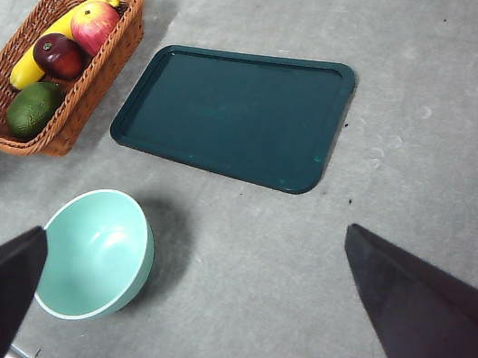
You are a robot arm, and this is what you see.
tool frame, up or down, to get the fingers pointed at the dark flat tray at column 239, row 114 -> Down
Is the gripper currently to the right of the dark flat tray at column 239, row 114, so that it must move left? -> Nope
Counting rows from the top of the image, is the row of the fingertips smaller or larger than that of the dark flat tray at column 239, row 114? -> Larger
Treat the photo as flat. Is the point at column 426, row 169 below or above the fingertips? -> Above
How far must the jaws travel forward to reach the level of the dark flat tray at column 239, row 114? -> ~34.1 cm
